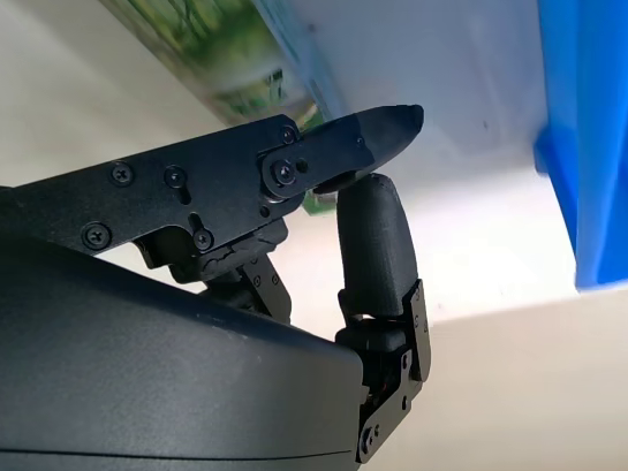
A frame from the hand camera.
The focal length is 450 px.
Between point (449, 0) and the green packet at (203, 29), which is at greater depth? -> Point (449, 0).
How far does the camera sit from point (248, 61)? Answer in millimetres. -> 117 mm.
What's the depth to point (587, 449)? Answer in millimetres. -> 635 mm.
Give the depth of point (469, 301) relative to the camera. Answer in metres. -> 0.497 m.
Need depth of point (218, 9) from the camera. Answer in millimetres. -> 103 mm.
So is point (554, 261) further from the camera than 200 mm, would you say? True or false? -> True.
